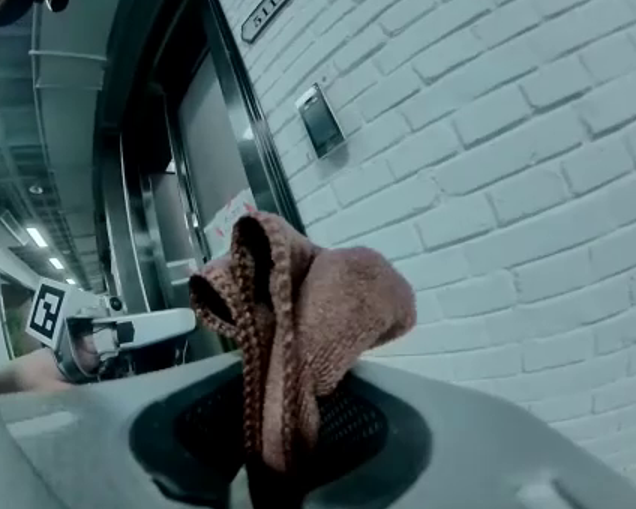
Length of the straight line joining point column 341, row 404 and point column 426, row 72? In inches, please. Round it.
Estimated: 18 in.
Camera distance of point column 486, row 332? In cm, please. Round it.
Its depth is about 34 cm.
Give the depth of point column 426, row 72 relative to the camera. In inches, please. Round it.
Close to 12 in.
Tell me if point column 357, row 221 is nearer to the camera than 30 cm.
No.
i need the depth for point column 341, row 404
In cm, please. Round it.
8 cm, roughly.
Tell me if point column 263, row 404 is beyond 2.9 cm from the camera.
Yes.
